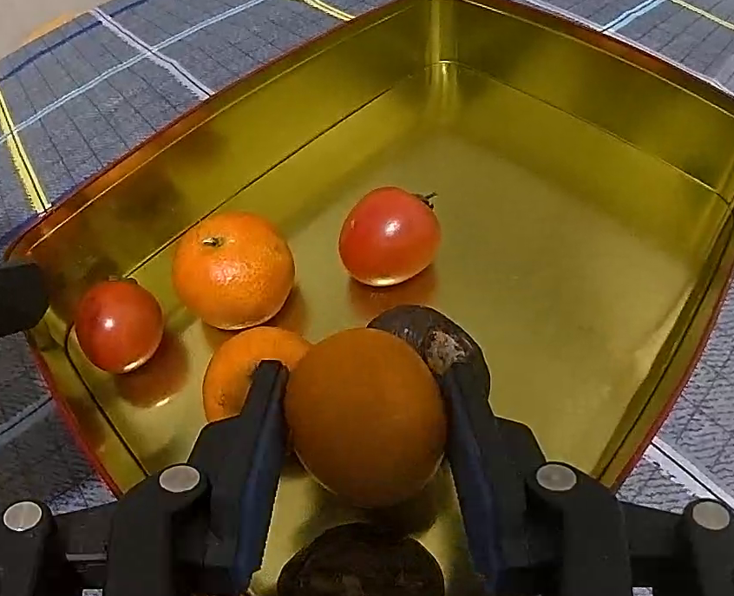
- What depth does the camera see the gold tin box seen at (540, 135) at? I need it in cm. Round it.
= 23
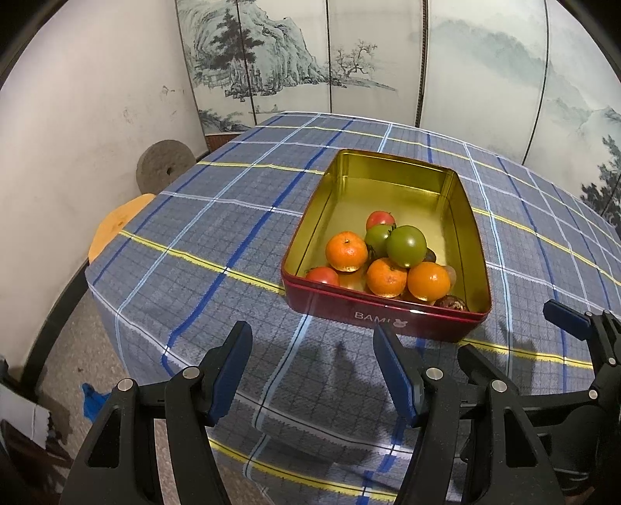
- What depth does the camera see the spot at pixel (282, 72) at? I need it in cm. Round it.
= 97
